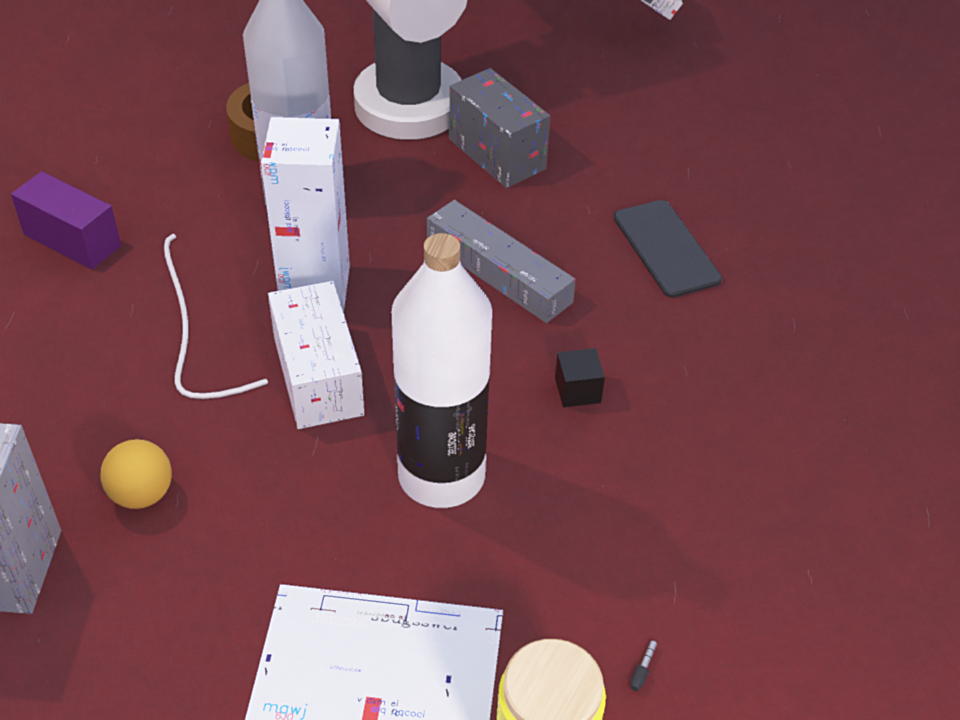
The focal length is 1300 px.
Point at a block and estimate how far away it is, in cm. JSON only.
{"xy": [66, 219], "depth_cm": 145.4}
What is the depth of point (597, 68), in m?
1.780
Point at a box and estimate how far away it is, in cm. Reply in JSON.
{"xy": [316, 354], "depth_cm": 131.8}
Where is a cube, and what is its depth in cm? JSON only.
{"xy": [579, 377], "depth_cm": 134.4}
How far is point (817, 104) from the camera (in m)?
1.736
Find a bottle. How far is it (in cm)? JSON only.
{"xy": [441, 378], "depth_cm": 113.7}
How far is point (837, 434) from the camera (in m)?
1.355
